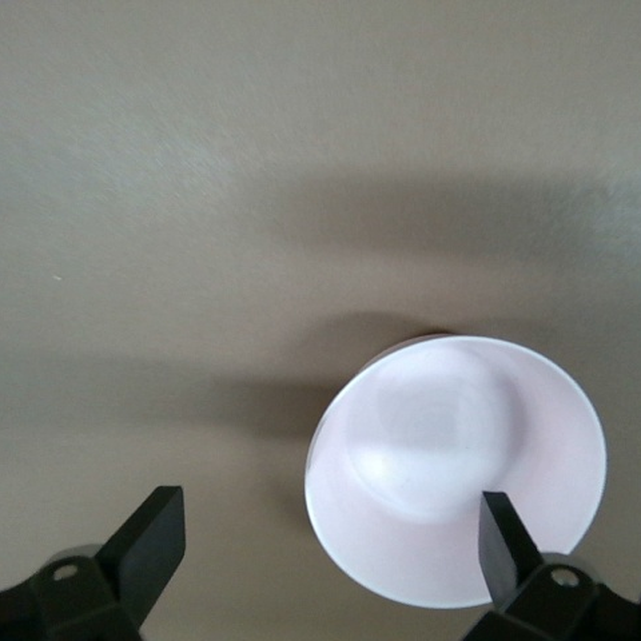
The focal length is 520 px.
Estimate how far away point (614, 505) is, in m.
0.261
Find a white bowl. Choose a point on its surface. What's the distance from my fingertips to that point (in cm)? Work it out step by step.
Where the fingertips would meet: pixel (332, 521), depth ≈ 16.4 cm
White bowl: pixel (448, 419), depth ≈ 23.5 cm
Forward = object depth - fingertip depth = 23.5 - 16.4 = 7.1 cm
Right of the fingertips ≈ 4.8 cm
Down from the fingertips ≈ -2.0 cm
Total distance = √(forward² + right² + down²) = √(7.1² + 4.8² + (-2.0)²) = 8.8 cm
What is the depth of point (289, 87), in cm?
20.5
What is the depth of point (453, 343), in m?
0.224
